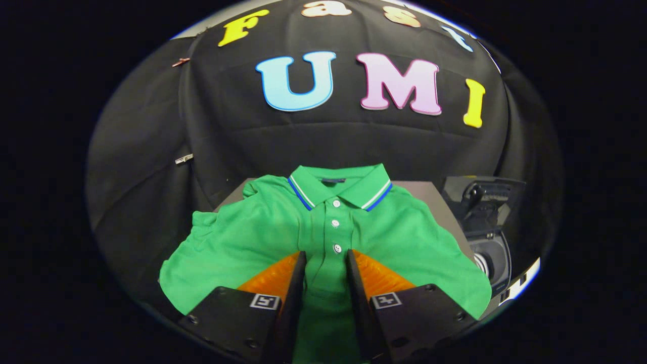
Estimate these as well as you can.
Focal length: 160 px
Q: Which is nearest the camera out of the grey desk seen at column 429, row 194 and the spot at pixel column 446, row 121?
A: The grey desk seen at column 429, row 194.
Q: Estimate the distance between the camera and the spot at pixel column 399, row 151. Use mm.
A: 716 mm.
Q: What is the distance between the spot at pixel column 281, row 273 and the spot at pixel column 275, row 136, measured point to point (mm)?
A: 746 mm.
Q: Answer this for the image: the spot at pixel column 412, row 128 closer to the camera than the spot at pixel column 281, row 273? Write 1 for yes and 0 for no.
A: 0
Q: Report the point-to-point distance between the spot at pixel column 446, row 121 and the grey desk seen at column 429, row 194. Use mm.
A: 521 mm.
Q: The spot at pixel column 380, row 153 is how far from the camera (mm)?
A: 734 mm.
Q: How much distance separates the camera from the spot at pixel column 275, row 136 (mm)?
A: 726 mm.
